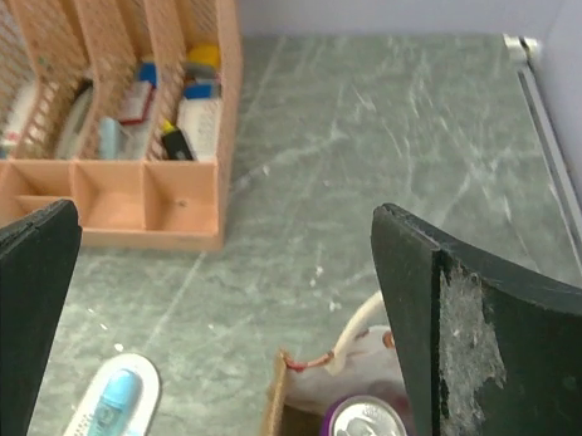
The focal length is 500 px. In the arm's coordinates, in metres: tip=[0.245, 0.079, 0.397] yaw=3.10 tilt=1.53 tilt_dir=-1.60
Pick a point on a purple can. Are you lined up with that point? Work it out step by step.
Purple can: at (363, 426)
Spot straight below the gripper: (277, 382)
Gap right in the image ≈ 0.058 m
Gap up in the image ≈ -0.023 m
Image right, in the arm's axes = (cos(yaw), sin(yaw)) = (cos(3.10), sin(3.10)) = (-0.999, 0.042)
Image up, in the arm's axes = (-sin(yaw), cos(yaw)) = (-0.042, -0.999)
Move = gap right × image right + gap up × image up = 0.058 × (-0.999, 0.042) + (-0.023) × (-0.042, -0.999) = (-0.057, 0.025) m
Goal = tip + move = (0.245, 0.079) + (-0.057, 0.025) = (0.188, 0.104) m
Length of the move = √((-0.057)² + 0.025²) = 0.062 m
Lined up (within 0.02 m)? 0.062 ≥ 0.02, so no
